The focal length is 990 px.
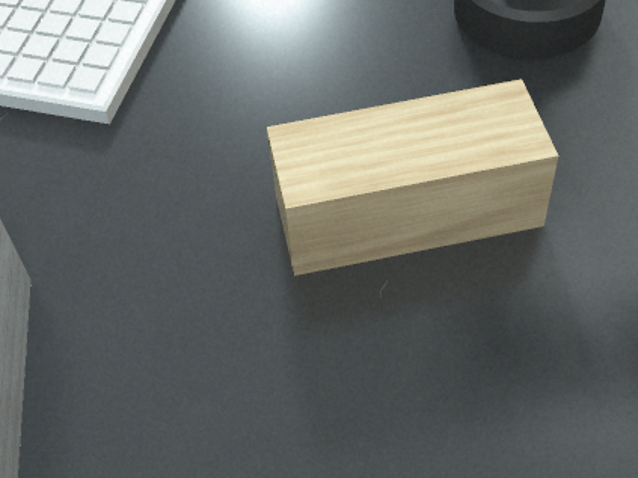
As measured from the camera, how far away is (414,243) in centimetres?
47.7

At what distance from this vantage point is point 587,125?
20.66 inches

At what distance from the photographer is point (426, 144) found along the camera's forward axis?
45.4 cm

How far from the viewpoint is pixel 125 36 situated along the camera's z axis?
563 mm

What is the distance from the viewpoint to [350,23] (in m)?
0.582

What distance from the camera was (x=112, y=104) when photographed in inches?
21.25

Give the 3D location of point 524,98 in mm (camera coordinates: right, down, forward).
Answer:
(97, -66, 467)

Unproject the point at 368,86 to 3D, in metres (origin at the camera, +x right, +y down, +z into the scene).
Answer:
(0.028, -0.085, 0.551)

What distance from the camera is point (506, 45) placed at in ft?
1.798

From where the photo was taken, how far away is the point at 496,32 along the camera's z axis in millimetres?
544

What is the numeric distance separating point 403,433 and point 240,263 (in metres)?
0.117

